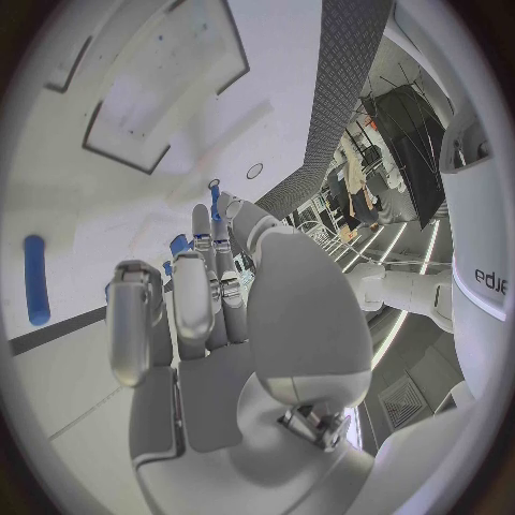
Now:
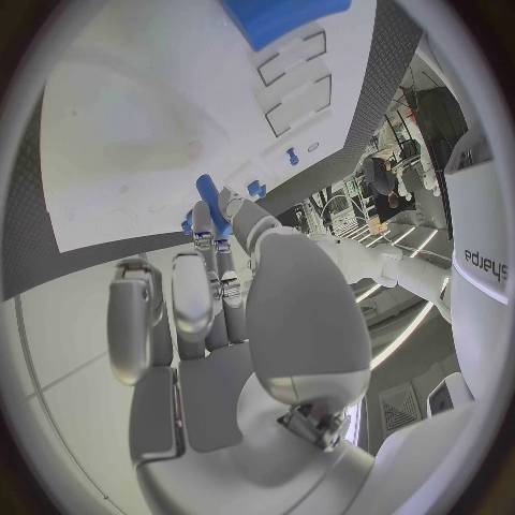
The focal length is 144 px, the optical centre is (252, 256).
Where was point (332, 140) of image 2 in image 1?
[285, 156]
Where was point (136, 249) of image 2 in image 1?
[73, 326]
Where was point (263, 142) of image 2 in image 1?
[160, 185]
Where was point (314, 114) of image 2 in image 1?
[241, 114]
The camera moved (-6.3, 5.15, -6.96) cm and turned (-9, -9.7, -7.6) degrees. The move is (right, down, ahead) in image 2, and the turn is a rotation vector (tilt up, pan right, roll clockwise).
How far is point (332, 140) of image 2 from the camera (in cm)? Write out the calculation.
In image 1: (285, 156)
Lens distortion: too large to triangulate
Depth ≈ 21.3 cm
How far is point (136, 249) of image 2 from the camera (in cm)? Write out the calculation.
In image 1: (73, 326)
Lens distortion: too large to triangulate
Depth ≈ 27.2 cm
